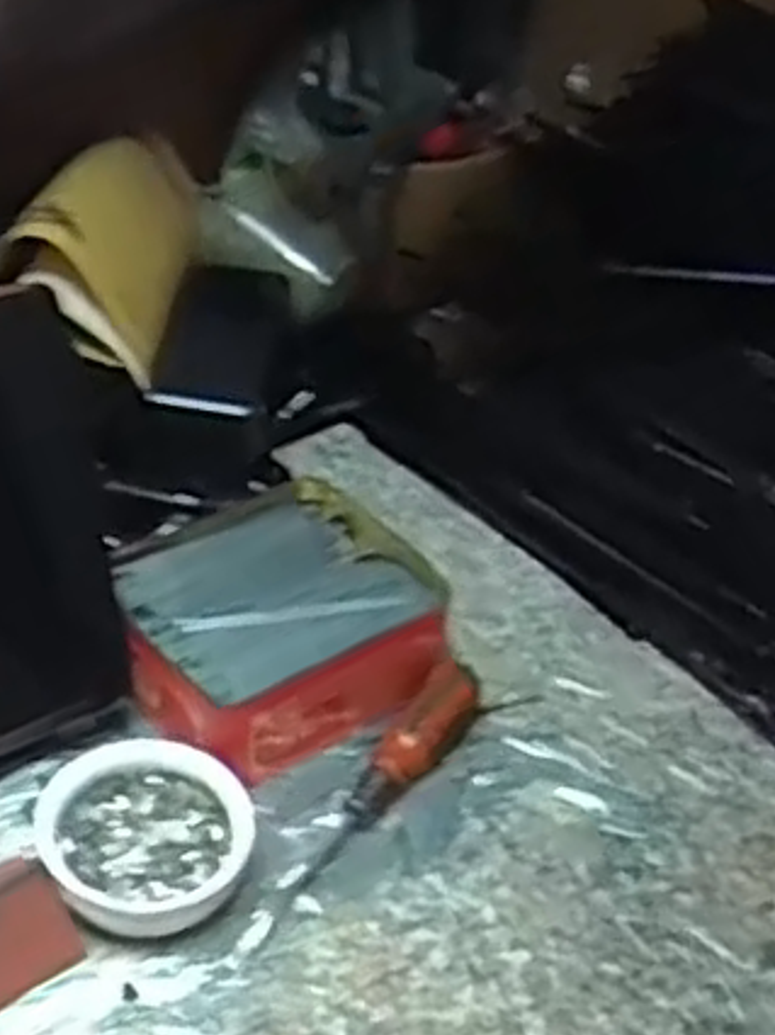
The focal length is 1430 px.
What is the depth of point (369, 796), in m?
0.52
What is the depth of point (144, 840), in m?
0.50
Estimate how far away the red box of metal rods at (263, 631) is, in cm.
58.6
